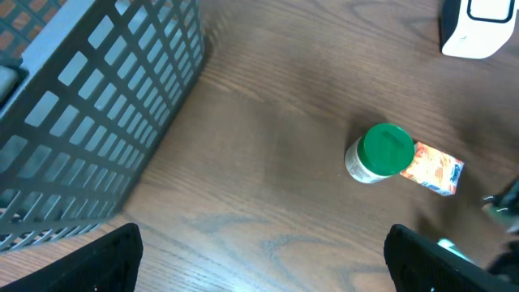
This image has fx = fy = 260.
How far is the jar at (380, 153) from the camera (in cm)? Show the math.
True size ≈ 9.7 cm
Opposite edges: (353, 178), (406, 132)
Apparent size = √((406 - 353)² + (178 - 132)²) = 70 px
Depth = focal length × true size / apparent size = 260 × 9.7 / 70 = 36.0 cm
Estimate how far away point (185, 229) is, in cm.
38.0
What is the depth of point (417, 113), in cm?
43.9
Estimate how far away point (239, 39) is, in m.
0.478
